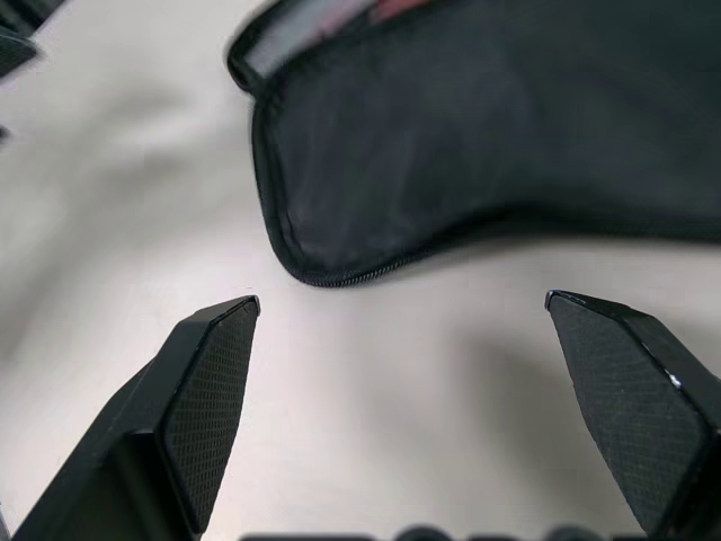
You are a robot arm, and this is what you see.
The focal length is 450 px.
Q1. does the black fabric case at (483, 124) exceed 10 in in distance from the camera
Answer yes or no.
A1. No

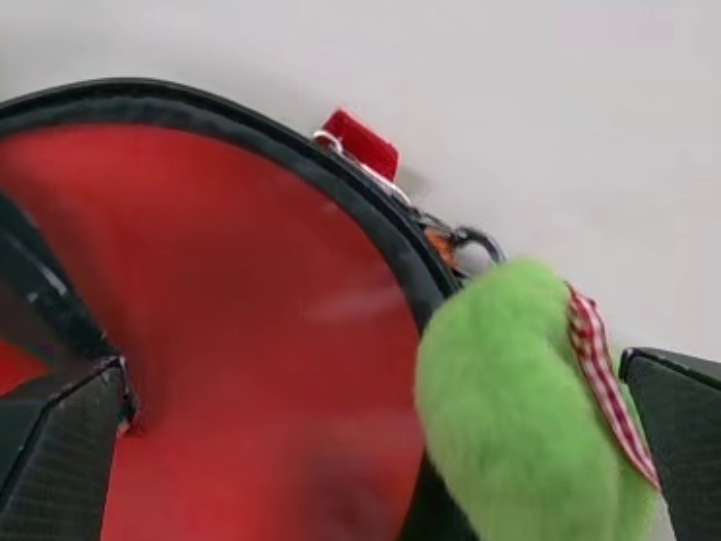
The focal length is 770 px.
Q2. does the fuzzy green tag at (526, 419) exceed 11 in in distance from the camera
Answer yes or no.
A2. No

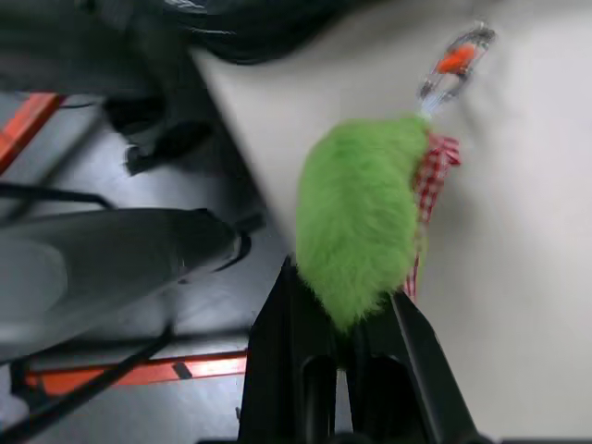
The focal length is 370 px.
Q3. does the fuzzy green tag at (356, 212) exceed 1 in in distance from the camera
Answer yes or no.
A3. Yes

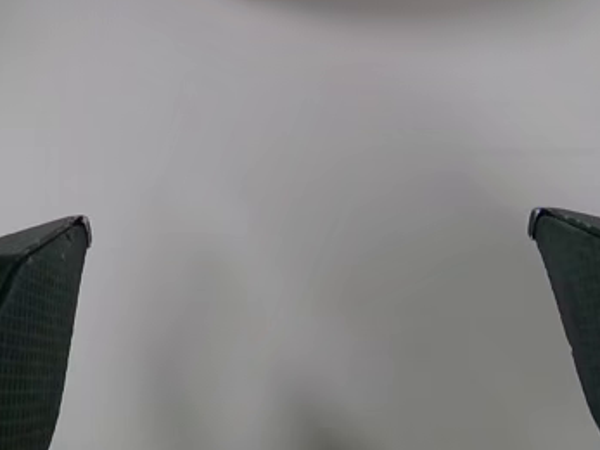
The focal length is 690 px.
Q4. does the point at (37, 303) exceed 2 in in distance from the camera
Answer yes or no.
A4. Yes

